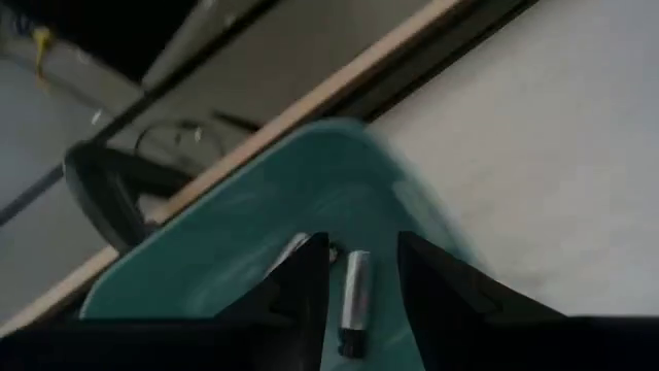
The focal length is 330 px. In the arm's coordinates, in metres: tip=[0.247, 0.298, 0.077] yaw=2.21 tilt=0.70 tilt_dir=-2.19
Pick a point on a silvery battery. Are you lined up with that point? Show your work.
Silvery battery: at (354, 299)
Where the gripper would land if lowered straight down: (383, 263)
Offset right in the image ~ -0.013 m
Offset up in the image ~ -0.017 m
Image right, in the arm's axes = (cos(yaw), sin(yaw)) = (cos(2.21), sin(2.21)) = (-0.597, 0.803)
Image up, in the arm's axes = (-sin(yaw), cos(yaw)) = (-0.803, -0.597)
Move = offset right * image right + offset up * image up = -0.013 * (-0.597, 0.803) + (-0.017) * (-0.803, -0.597) = (0.021, 0.000) m
Target = tip + move = (0.247, 0.298) + (0.021, 0.000) = (0.268, 0.298) m
Length of the move = sqrt(0.021**2 + 0.000**2) = 0.021 m
Lined up (within 0.02 m)? 0.021 >= 0.02, so no
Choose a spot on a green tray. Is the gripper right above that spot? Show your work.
Green tray: at (257, 227)
Where the gripper would land if lowered straight down: (383, 263)
Offset right in the image ~ -0.062 m
Offset up in the image ~ 0.019 m
Image right, in the arm's axes = (cos(yaw), sin(yaw)) = (cos(2.21), sin(2.21)) = (-0.597, 0.803)
Image up, in the arm's axes = (-sin(yaw), cos(yaw)) = (-0.803, -0.597)
Move = offset right * image right + offset up * image up = -0.062 * (-0.597, 0.803) + 0.019 * (-0.803, -0.597) = (0.022, -0.061) m
Target = tip + move = (0.247, 0.298) + (0.022, -0.061) = (0.269, 0.237) m
Length of the move = sqrt(0.022**2 + (-0.061)**2) = 0.065 m
Lined up (within 0.02 m)? 0.065 >= 0.02, so no
